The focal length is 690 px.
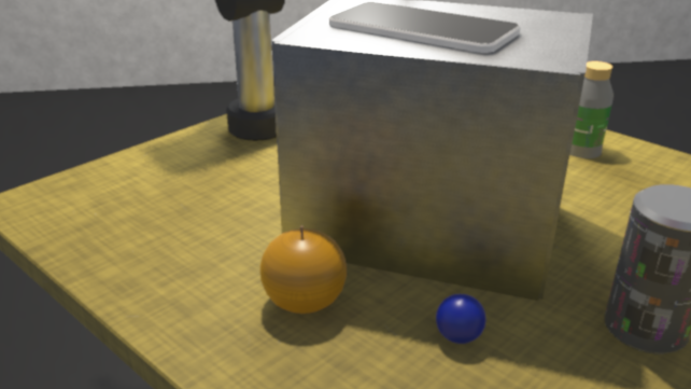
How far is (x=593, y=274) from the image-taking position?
0.65 meters

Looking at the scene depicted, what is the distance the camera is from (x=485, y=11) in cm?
66.6

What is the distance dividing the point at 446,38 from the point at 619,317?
0.26 meters

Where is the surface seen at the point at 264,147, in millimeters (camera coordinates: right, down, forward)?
(-104, -61, 887)

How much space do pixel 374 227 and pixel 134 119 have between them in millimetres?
2393

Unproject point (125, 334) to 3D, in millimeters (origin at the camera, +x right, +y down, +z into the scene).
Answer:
(-183, 116, 567)

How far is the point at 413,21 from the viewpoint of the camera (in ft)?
1.98

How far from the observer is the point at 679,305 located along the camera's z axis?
0.52 m

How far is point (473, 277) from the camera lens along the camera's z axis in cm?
62.0

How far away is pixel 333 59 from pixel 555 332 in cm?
29.1

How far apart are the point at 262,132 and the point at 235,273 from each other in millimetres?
294

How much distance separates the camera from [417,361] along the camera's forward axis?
541 millimetres

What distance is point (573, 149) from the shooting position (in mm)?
862

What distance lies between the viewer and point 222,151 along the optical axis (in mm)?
875

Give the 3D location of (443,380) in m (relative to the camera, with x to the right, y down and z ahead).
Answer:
(0.075, 0.142, 0.522)

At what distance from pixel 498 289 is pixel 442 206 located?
9.4 cm

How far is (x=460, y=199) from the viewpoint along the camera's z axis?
0.59 m
